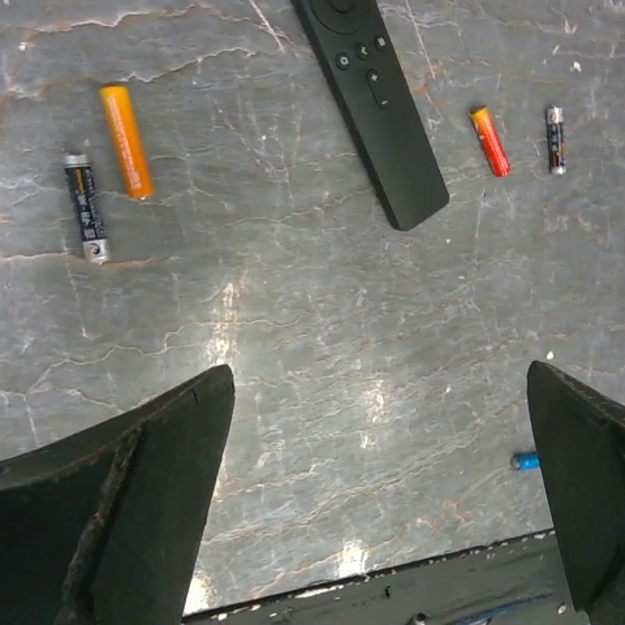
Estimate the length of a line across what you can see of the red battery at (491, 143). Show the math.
Actual span ≈ 4.4 cm
Endpoints: (478, 108), (503, 176)
Span in the image = √((503 - 478)² + (176 - 108)²) = 72 px
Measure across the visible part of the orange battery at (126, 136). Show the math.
Actual span ≈ 4.4 cm
Endpoints: (112, 84), (144, 198)
Span in the image = √((144 - 112)² + (198 - 84)²) = 118 px
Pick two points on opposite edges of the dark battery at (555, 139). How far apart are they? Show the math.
Actual span ≈ 4.3 cm
Endpoints: (554, 105), (556, 173)
Span in the image = √((556 - 554)² + (173 - 105)²) = 68 px
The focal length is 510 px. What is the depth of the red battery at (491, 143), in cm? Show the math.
Distance from the camera = focal length × actual span / span in the image = 510 × 4.4 / 72 = 31.2 cm
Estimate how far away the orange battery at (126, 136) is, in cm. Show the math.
Distance from the camera = focal length × actual span / span in the image = 510 × 4.4 / 118 = 19.0 cm
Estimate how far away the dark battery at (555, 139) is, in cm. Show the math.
Distance from the camera = focal length × actual span / span in the image = 510 × 4.3 / 68 = 32.2 cm
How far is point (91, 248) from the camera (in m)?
0.203
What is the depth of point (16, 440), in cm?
20.9
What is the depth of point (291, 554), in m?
0.294
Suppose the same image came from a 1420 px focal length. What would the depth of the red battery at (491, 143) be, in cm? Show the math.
Distance from the camera = focal length × actual span / span in the image = 1420 × 4.4 / 72 = 86.8 cm
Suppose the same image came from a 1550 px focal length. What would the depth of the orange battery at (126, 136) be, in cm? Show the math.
Distance from the camera = focal length × actual span / span in the image = 1550 × 4.4 / 118 = 57.8 cm
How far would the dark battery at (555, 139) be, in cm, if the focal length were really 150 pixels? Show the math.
Distance from the camera = focal length × actual span / span in the image = 150 × 4.3 / 68 = 9.5 cm
